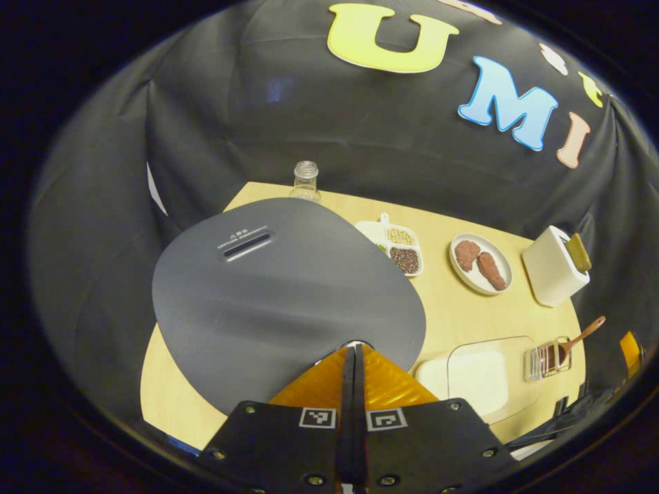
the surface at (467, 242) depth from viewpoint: 601 mm
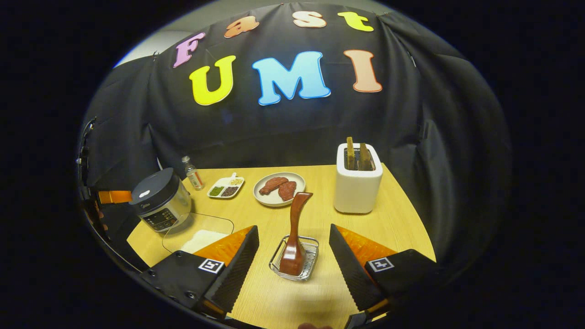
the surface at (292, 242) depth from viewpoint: 233 mm
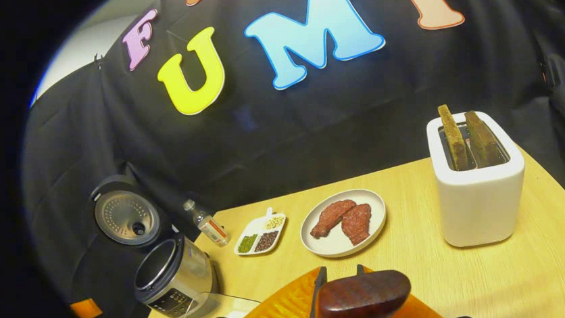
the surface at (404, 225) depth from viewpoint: 335 mm
